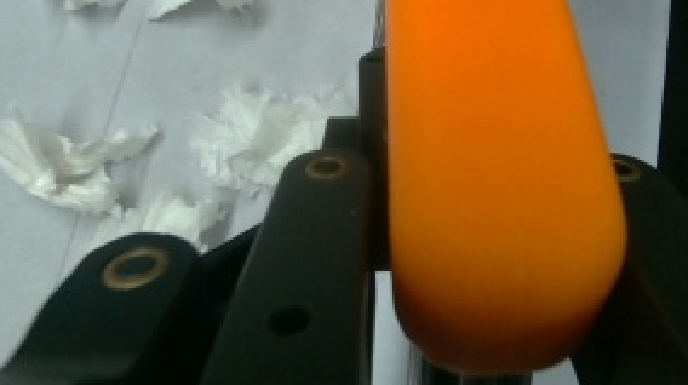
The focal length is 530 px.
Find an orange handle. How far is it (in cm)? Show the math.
Location: (505, 197)
Edges: (388, 113), (594, 109)
Apparent span = sqrt((594 - 388)^2 + (113 - 109)^2) = 206 px
Physical span: about 2.8 cm
Distance = focal length * physical span / apparent span = 530 * 2.8 / 206 = 7.2 cm
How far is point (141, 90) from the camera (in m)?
0.18
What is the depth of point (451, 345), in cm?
6.4
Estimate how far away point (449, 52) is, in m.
0.07
